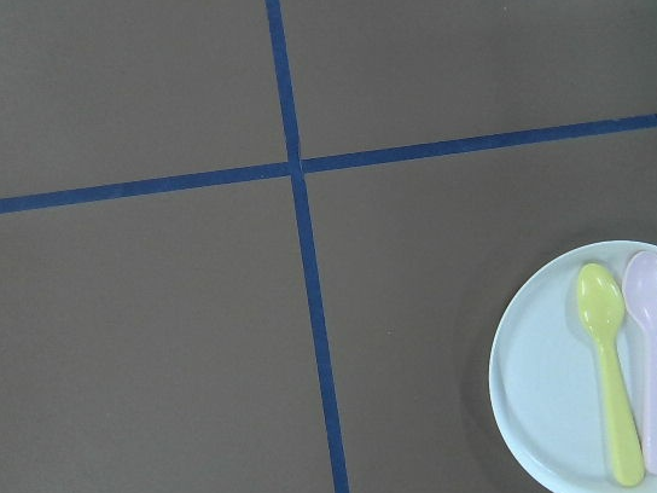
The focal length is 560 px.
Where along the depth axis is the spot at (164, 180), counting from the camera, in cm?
39.6 centimetres
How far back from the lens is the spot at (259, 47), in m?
0.397 metres
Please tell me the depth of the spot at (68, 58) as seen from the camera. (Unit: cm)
39.4 centimetres
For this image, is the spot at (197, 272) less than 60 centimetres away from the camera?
yes
